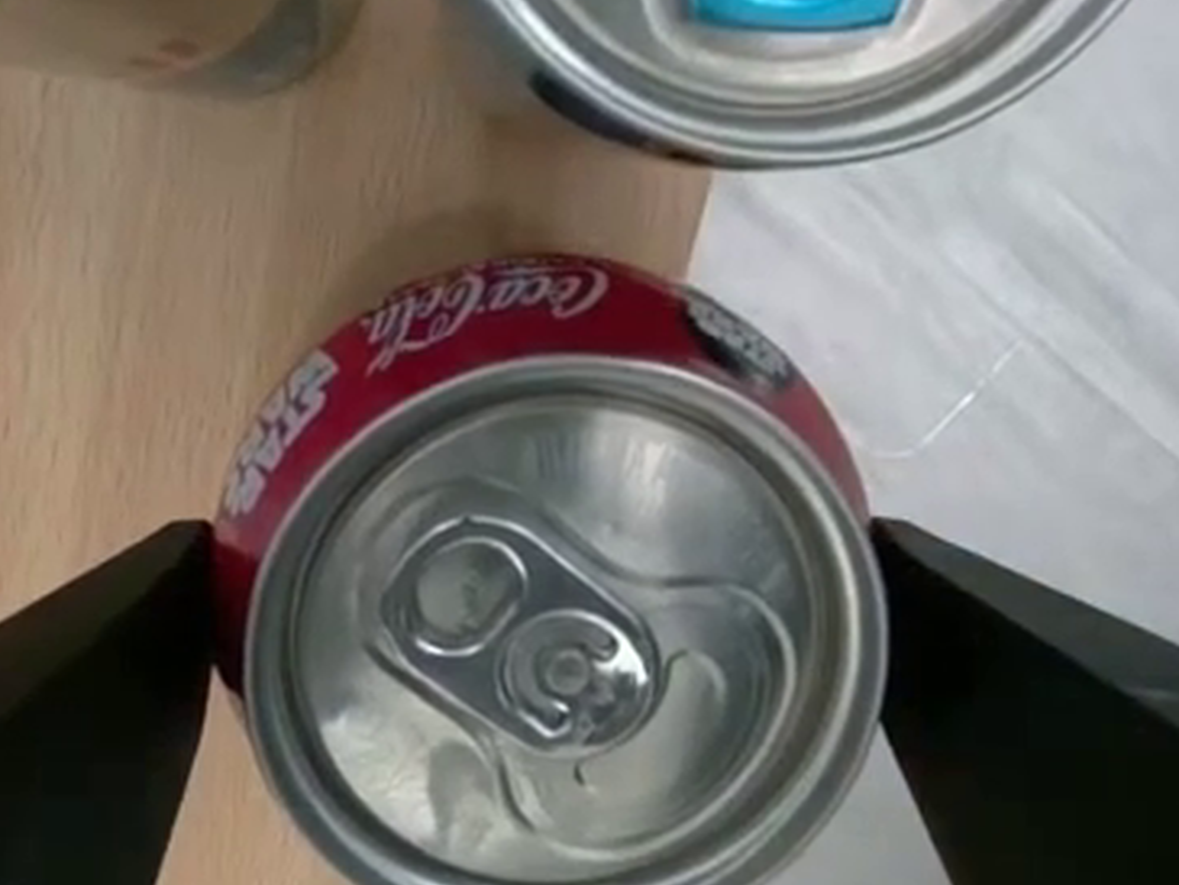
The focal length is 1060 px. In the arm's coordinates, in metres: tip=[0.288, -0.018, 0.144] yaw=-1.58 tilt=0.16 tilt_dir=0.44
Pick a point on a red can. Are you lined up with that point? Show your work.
Red can: at (537, 641)
Spot straight below the gripper: (555, 578)
Gap right in the image: about -0.002 m
Gap up in the image: about 0.001 m
Image right, in the arm's axes = (cos(yaw), sin(yaw)) = (cos(-1.58), sin(-1.58)) = (-0.009, -1.000)
Image up, in the arm's axes = (-sin(yaw), cos(yaw)) = (1.000, -0.009)
Move = gap right * image right + gap up * image up = -0.002 * (-0.009, -1.000) + 0.001 * (1.000, -0.009) = (0.001, 0.002) m
New position = tip + move = (0.288, -0.018) + (0.001, 0.002) = (0.289, -0.016) m
Length of the move = sqrt(0.001^2 + 0.002^2) = 0.002 m
Lined up (within 0.02 m)? 0.002 < 0.02, so yes
